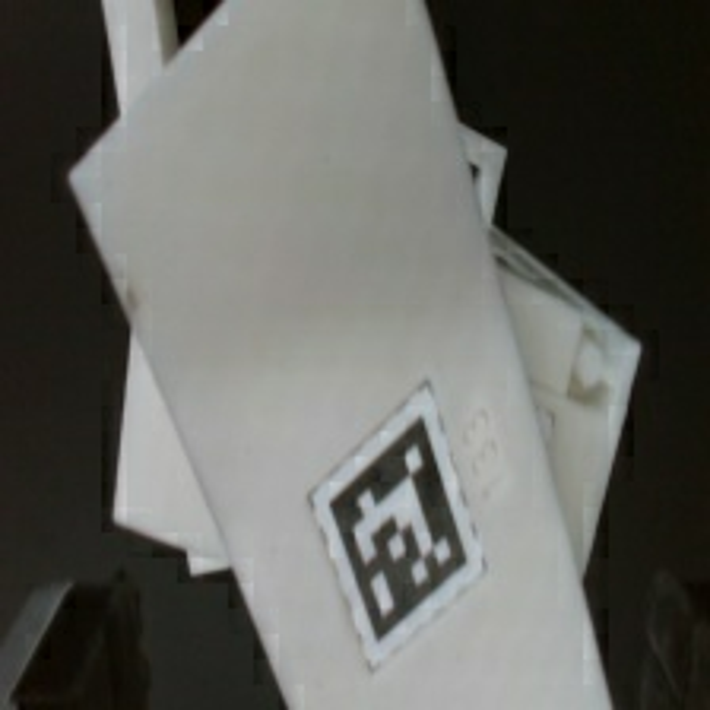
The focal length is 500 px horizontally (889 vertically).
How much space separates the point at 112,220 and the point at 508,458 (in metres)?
0.078

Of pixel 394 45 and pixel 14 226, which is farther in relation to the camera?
pixel 14 226

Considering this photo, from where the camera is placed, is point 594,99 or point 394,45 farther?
point 594,99

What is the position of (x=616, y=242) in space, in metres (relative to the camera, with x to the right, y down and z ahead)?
(0.127, -0.030, 0.249)

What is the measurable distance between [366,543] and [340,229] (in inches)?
1.38

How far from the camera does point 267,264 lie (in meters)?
0.091

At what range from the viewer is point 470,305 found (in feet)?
0.308

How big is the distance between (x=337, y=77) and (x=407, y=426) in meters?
0.038

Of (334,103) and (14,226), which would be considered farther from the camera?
(14,226)

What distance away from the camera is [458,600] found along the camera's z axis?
10.2cm

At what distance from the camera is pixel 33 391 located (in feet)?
0.815

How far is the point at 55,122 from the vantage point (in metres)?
0.228

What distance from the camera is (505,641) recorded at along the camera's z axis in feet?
0.340

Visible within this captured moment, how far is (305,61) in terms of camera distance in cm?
8.7

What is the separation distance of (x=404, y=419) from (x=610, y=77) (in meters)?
0.198

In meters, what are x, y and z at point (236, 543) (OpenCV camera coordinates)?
(-0.024, 0.021, 0.097)

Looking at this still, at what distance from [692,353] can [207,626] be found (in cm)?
26.6

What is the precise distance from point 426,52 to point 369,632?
0.064 m

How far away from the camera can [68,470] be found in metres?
0.255

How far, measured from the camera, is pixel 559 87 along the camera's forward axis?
23.8cm

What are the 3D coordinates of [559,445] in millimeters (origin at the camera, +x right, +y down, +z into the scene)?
(54, 15, 135)
